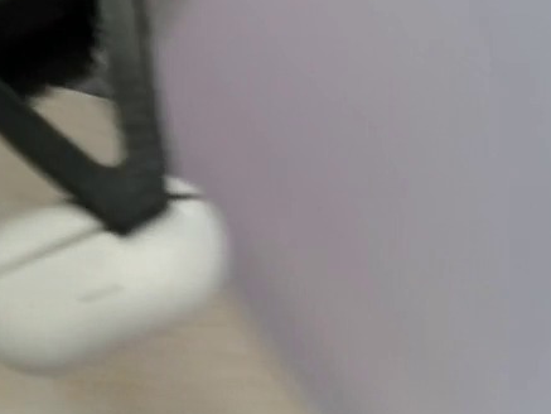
> how far is the spot at pixel (428,94) from the spot at pixel (532,67) in real life
0.111 m.
> Find how much deeper the spot at pixel (425,179) is than the spot at pixel (8,280) in this image.
0.516 m.
> distance the spot at pixel (334,134) and the spot at pixel (425,179)
0.122 m.
